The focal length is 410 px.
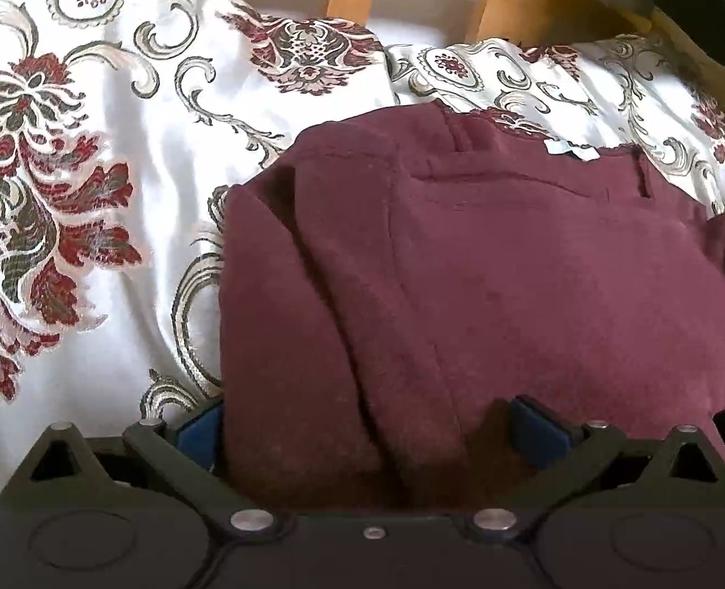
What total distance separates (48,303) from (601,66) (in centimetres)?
55.8

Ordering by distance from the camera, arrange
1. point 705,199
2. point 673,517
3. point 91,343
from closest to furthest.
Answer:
point 673,517 → point 91,343 → point 705,199

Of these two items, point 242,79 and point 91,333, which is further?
point 242,79

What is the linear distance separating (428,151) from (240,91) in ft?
0.475

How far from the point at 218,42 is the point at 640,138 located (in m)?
0.414

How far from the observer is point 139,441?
0.082m

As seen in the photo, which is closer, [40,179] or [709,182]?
[40,179]

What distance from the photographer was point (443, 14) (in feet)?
1.339

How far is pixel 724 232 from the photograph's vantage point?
10.56 inches

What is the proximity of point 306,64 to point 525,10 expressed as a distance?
0.316 metres

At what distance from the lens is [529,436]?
11.9 centimetres

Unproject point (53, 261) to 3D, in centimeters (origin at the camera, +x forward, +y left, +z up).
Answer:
(13.4, 12.6, 1.4)

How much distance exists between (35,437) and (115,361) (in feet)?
0.139

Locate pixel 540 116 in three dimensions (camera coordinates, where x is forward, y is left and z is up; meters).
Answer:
(0.331, -0.162, 0.164)

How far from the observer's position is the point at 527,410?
124mm

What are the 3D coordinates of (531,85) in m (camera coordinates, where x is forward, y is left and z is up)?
(0.365, -0.174, 0.218)

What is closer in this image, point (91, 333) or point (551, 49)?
point (91, 333)

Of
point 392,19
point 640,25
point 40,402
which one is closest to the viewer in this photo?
point 40,402

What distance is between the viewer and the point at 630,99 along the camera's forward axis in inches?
14.13

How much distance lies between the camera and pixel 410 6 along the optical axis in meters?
0.389

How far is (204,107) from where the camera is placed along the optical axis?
0.241 metres

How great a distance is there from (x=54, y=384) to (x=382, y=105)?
10.57 inches

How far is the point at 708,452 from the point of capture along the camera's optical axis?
0.064 m
